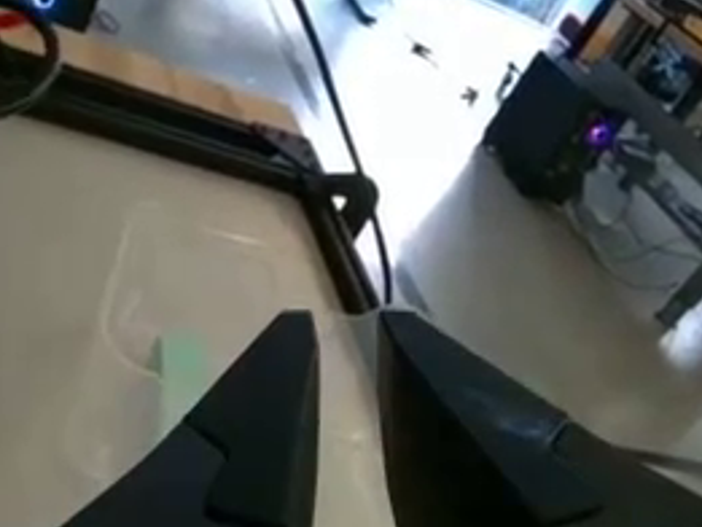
The surface at [286, 65] lies at roughly 3.31 m from the camera.
The camera sees the surface at [598, 76] at a depth of 3.56 m.
Looking through the camera, the surface at [517, 455] is about 0.07 m away.
The surface at [461, 447] appears at a camera distance of 0.08 m.
The depth of the surface at [79, 297] is 0.51 m.
The surface at [598, 76] and the surface at [286, 65] sit about 1.26 m from each other.
From the camera's viewpoint, the closer of the surface at [654, 173] and the surface at [700, 369] is the surface at [700, 369].
The real-world distance between the surface at [700, 369] and the surface at [461, 447] is approximately 3.19 m.
